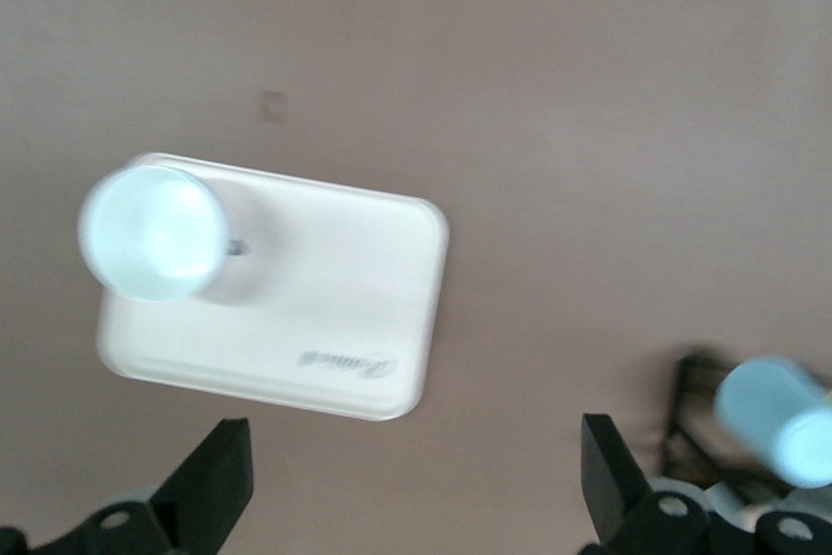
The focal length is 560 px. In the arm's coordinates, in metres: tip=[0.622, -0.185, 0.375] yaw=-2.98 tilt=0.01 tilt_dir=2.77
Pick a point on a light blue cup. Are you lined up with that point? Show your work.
Light blue cup: pixel (785, 420)
Spot straight below the gripper: (441, 243)
Gap right in the image ≈ 0.255 m
Gap up in the image ≈ -0.118 m
Image right, in the arm's axes = (cos(yaw), sin(yaw)) = (cos(-2.98), sin(-2.98)) = (-0.987, -0.161)
Image up, in the arm's axes = (-sin(yaw), cos(yaw)) = (0.161, -0.987)
Move = gap right * image right + gap up * image up = 0.255 * (-0.987, -0.161) + (-0.118) * (0.161, -0.987) = (-0.271, 0.075) m
Goal = tip + move = (0.622, -0.185) + (-0.271, 0.075) = (0.351, -0.110) m
Length of the move = sqrt((-0.271)^2 + 0.075^2) = 0.281 m
Lined up (within 0.02 m)? 0.281 >= 0.02, so no
